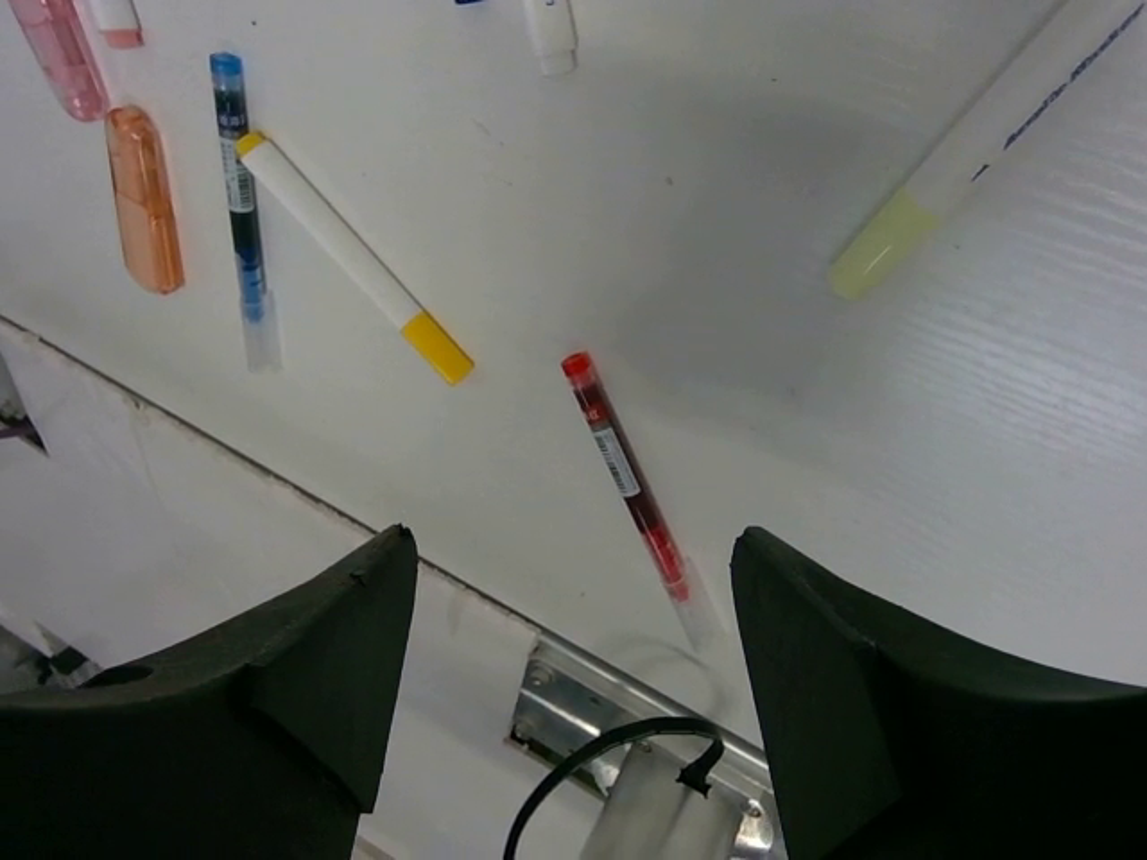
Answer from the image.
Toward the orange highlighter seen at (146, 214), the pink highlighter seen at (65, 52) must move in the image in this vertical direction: down.
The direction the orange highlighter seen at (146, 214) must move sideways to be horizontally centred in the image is right.
